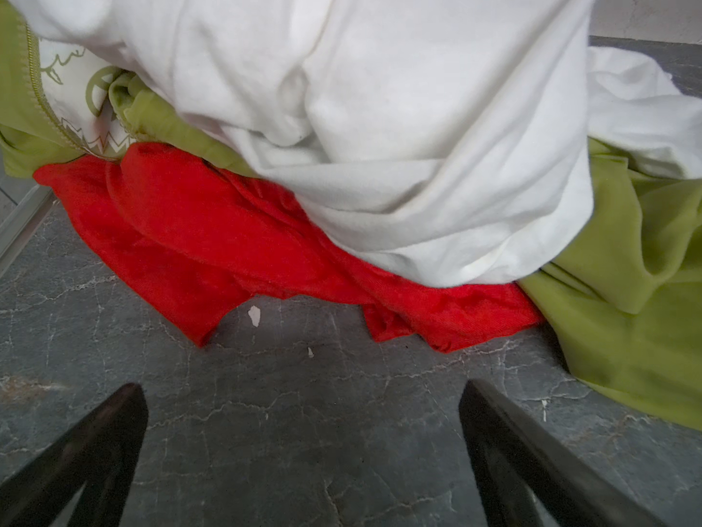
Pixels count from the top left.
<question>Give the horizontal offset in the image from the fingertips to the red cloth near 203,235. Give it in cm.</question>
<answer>About 4.5 cm left, I think.</answer>
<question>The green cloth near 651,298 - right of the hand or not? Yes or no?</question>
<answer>Yes</answer>
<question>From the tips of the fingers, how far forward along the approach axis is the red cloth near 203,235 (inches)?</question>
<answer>Estimated 2.8 in.</answer>
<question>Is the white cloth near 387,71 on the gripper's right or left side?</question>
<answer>Easy: right.</answer>
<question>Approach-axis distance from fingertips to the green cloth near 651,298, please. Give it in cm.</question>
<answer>Roughly 3.2 cm ahead of the tips.</answer>
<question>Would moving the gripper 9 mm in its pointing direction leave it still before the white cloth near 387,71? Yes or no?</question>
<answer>Yes</answer>
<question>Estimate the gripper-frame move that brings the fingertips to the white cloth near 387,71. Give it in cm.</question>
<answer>Go 2.0 cm right, 8.3 cm up and 2.1 cm forward.</answer>
